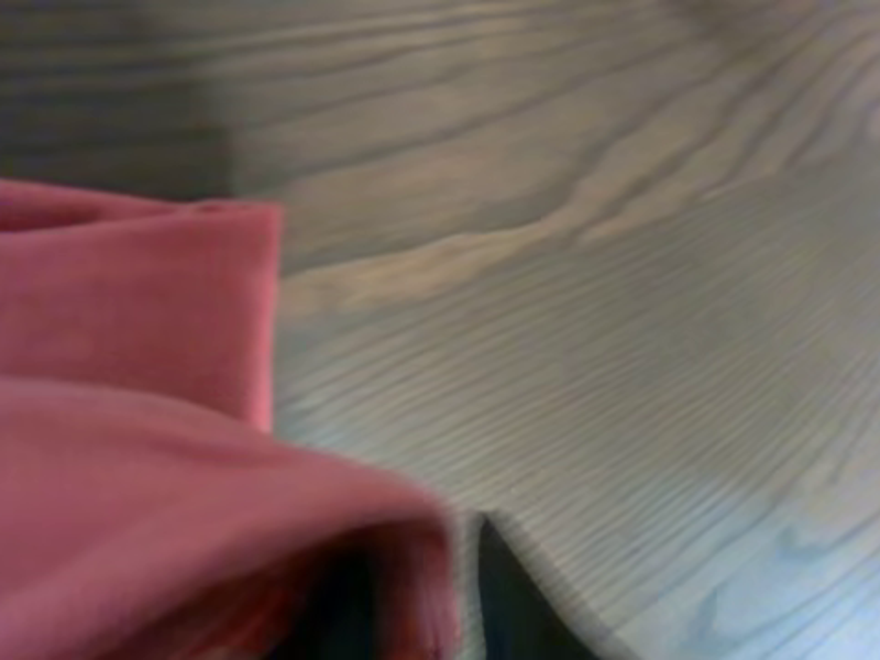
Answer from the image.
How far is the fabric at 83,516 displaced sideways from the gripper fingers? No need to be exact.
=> left 7 centimeters
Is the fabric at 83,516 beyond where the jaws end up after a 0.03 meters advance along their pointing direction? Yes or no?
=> no
